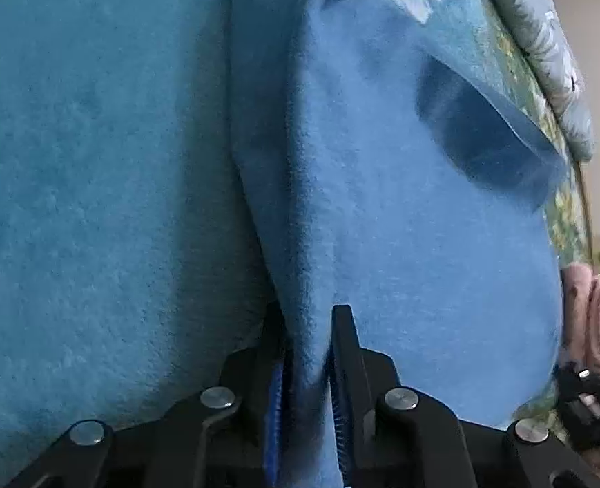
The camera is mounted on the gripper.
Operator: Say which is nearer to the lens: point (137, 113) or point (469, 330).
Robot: Closer: point (137, 113)
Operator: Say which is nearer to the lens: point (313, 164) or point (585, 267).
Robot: Closer: point (313, 164)
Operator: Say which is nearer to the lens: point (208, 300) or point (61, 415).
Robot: Closer: point (61, 415)
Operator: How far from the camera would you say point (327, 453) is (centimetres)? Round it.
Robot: Estimated at 11 cm.
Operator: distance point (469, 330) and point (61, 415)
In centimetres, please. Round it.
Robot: Roughly 20 cm.
